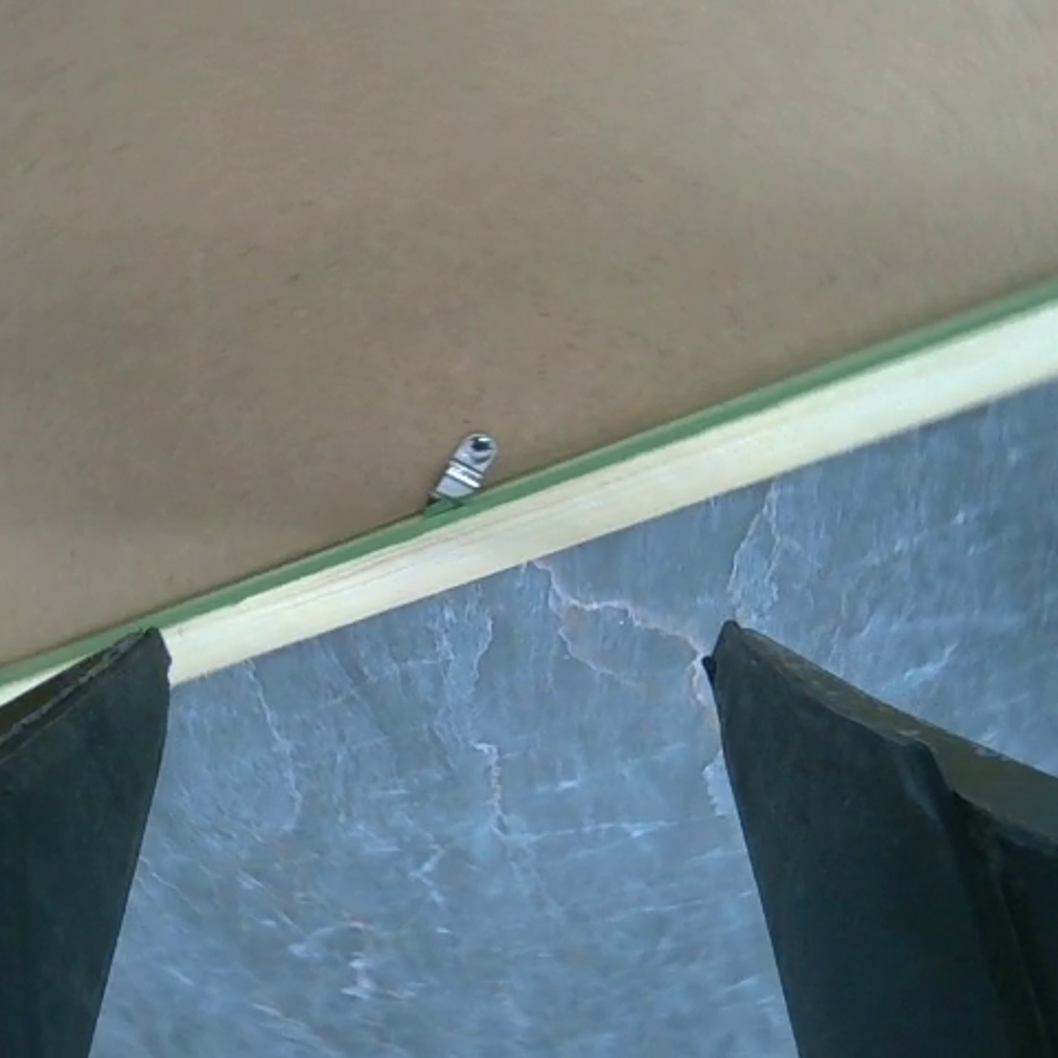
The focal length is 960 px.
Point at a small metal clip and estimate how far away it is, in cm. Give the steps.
Position in the image: (470, 463)
Opposite edges: (447, 503), (487, 434)
Span in the image = sqrt((487 - 447)**2 + (503 - 434)**2) = 80 px
Actual span ~ 1.7 cm
Depth = focal length * actual span / span in the image = 960 * 1.7 / 80 = 20.4 cm
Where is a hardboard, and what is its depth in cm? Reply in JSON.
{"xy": [133, 265], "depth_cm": 19.2}
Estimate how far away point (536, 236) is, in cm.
18.7
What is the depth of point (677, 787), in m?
0.263
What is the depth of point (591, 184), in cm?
18.2
